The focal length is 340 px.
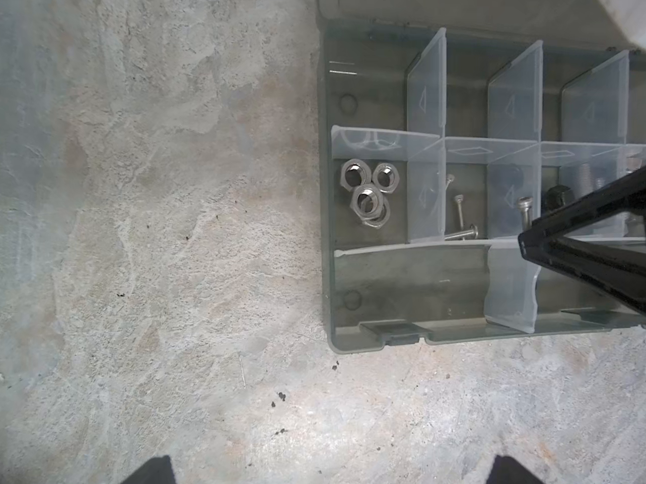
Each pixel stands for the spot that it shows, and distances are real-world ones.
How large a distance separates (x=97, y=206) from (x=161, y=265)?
55 mm

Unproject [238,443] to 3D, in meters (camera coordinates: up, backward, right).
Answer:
(-0.144, -0.246, -0.064)

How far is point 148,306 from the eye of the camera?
0.789 feet

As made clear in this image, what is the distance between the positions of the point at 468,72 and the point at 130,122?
0.26m

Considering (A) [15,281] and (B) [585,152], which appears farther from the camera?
(B) [585,152]

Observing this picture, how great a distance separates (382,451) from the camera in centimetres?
26.6

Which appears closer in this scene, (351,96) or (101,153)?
(101,153)

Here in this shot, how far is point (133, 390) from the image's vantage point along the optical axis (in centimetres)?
23.5

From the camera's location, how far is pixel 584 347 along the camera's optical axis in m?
0.31

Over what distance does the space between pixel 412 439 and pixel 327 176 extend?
0.703 ft

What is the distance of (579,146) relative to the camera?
0.25 metres

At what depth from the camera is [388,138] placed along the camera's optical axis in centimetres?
23.0

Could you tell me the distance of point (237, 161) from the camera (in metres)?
0.26

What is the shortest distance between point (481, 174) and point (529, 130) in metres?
0.05

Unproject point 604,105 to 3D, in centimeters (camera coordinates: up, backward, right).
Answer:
(9.7, -26.6, 21.8)

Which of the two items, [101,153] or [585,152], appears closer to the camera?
[101,153]

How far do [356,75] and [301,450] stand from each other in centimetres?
27.9

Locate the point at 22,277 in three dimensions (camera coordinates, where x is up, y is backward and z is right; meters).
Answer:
(-0.023, -0.228, -0.198)

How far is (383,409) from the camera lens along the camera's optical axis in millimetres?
268

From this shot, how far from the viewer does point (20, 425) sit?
222 millimetres

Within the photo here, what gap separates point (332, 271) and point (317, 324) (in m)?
0.06
